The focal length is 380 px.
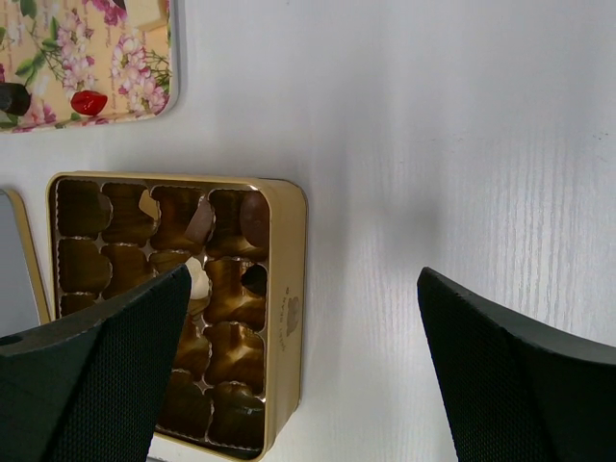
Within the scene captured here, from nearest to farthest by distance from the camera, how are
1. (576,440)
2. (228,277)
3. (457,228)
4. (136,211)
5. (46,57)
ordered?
(576,440)
(457,228)
(228,277)
(136,211)
(46,57)

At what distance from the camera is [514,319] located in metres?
0.094

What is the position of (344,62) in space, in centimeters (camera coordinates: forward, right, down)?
(24.3, 2.2, -10.9)

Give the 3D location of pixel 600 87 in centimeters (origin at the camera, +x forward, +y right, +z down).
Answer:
(20.0, 15.6, -7.7)

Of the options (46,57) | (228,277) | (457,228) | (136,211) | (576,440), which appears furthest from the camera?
(46,57)

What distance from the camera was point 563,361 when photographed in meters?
0.065

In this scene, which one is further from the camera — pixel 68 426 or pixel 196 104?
pixel 196 104

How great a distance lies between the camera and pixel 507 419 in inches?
3.28

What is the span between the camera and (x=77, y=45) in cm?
31.0

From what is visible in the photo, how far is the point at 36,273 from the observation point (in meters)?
0.359

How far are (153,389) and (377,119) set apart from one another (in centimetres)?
19.6

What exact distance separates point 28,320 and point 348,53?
1.295ft

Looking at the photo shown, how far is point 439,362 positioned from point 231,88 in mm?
230

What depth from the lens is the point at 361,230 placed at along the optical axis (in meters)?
0.253

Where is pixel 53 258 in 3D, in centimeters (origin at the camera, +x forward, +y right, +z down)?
(27.5, -18.9, 2.1)

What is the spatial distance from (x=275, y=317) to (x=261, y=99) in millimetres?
150

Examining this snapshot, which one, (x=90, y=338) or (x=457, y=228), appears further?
(x=457, y=228)

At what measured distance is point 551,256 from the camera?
21.7cm

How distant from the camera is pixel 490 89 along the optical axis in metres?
0.217

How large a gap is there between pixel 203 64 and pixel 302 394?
25.7 centimetres

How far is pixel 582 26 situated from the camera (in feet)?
0.654

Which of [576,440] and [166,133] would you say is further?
[166,133]

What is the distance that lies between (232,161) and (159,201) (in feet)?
0.200

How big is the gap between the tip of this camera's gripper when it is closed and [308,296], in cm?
12.5

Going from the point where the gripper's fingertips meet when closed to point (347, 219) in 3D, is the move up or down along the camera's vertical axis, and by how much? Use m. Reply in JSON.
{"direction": "up", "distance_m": 0.025}

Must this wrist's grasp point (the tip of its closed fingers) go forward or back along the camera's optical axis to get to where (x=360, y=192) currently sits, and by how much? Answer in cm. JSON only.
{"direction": "forward", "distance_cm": 10.0}

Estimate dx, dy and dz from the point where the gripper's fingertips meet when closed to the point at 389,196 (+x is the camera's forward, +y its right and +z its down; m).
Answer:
(0.094, 0.054, -0.040)
